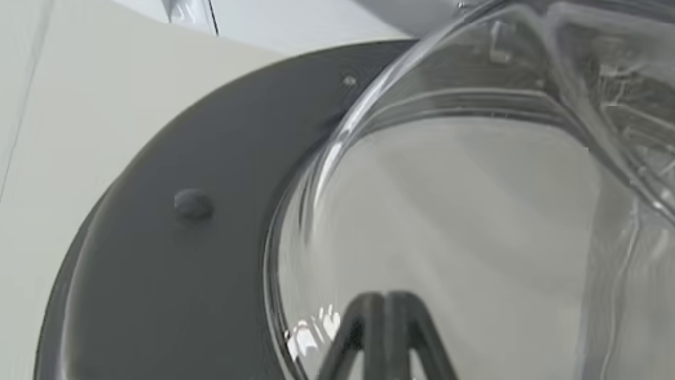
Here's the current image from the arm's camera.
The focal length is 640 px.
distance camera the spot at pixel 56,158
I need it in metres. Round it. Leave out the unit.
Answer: 1.00
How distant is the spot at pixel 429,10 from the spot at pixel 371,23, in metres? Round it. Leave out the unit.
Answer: 0.04
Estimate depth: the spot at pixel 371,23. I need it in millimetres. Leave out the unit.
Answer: 488
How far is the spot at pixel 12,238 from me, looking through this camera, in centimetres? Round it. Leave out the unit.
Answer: 96
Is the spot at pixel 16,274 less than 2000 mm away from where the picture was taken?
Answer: yes
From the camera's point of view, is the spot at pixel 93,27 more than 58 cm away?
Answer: yes
